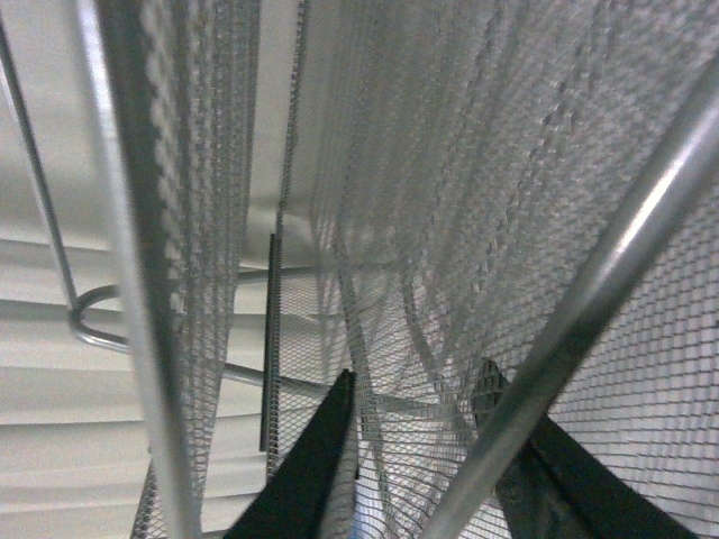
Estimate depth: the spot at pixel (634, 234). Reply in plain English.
The estimated depth of the spot at pixel (634, 234) from the camera is 0.077 metres.
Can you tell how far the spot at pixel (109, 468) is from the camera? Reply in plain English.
The camera sees the spot at pixel (109, 468) at a depth of 0.580 metres.
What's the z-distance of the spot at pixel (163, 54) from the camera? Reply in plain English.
The range from the camera to the spot at pixel (163, 54) is 0.070 metres.
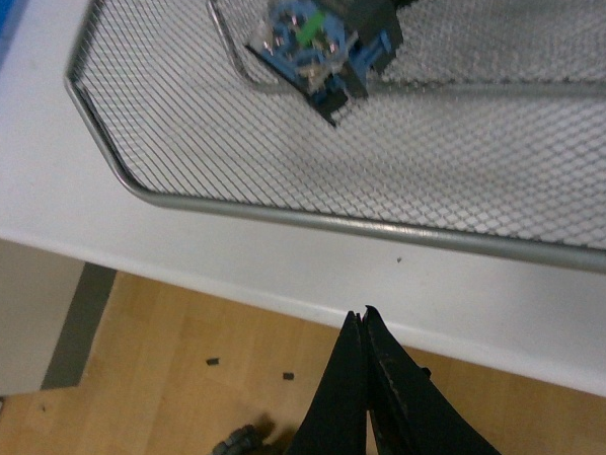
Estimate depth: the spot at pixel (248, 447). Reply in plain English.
The estimated depth of the spot at pixel (248, 447) from the camera is 0.955 metres.
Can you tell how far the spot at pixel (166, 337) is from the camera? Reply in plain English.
The camera sees the spot at pixel (166, 337) at a depth of 1.109 metres.
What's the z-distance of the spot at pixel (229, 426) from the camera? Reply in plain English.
The range from the camera to the spot at pixel (229, 426) is 0.994 metres.
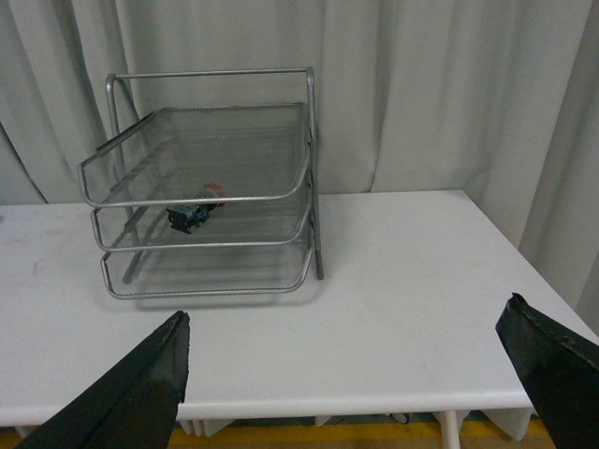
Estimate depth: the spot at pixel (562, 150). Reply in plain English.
The estimated depth of the spot at pixel (562, 150) from the camera is 0.703 metres.
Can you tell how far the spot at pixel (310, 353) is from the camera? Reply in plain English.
The camera sees the spot at pixel (310, 353) at a depth of 0.420 metres.
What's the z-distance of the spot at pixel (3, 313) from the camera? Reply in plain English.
The range from the camera to the spot at pixel (3, 313) is 0.494 metres.
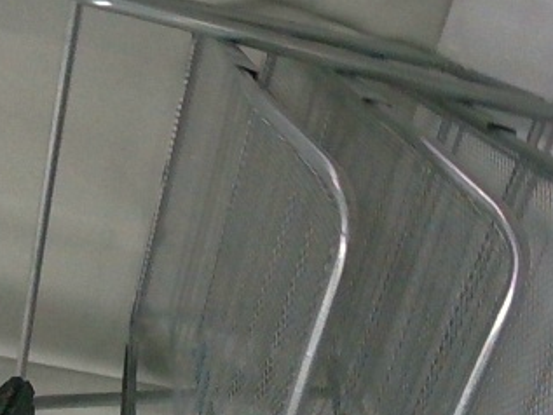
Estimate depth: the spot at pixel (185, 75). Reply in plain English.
The estimated depth of the spot at pixel (185, 75) from the camera is 0.498 metres.
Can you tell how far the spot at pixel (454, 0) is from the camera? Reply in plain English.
The camera sees the spot at pixel (454, 0) at a depth of 0.536 metres.
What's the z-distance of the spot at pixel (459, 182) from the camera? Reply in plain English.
The range from the camera to the spot at pixel (459, 182) is 0.229 metres.
